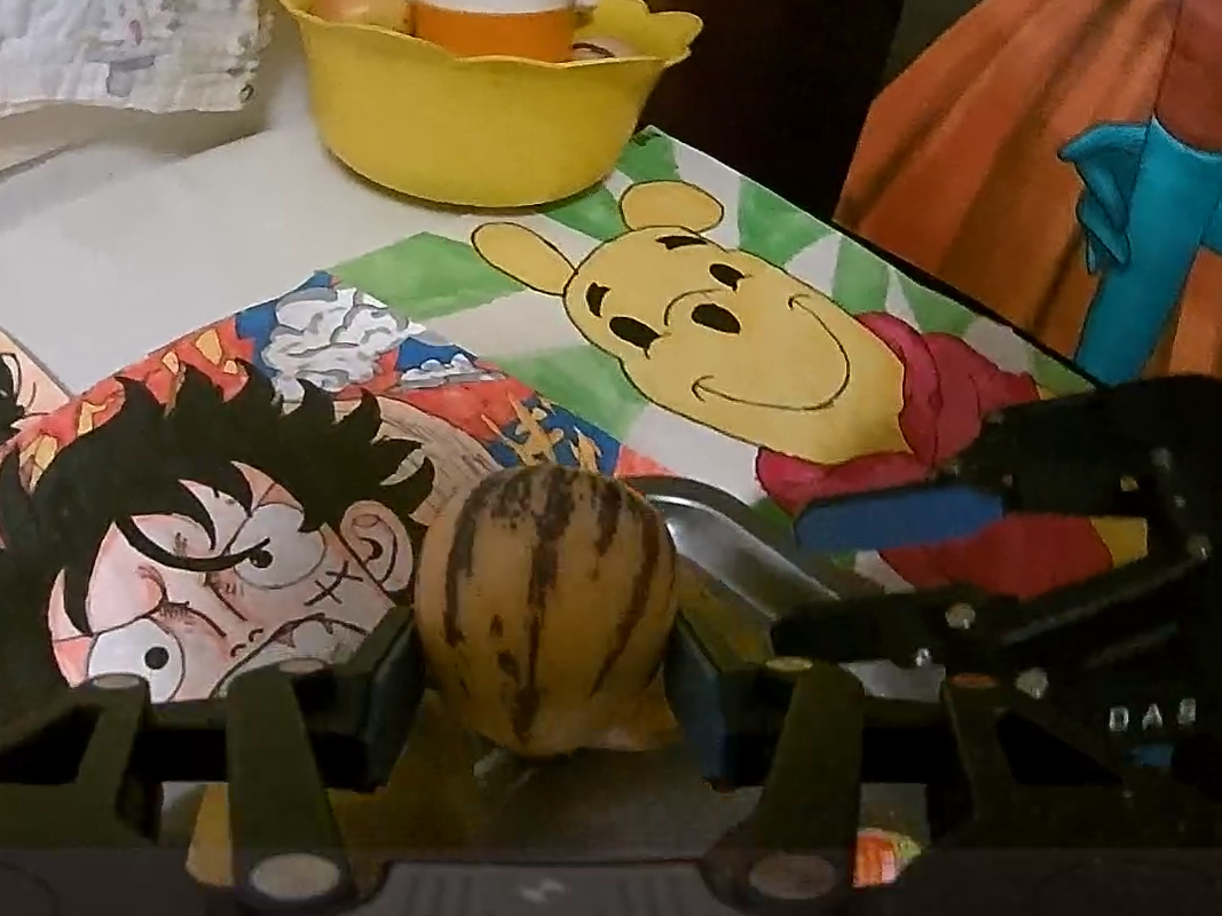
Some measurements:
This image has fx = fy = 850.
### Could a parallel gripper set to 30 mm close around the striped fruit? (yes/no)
No

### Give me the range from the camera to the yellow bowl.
The yellow bowl sits about 362 mm away.

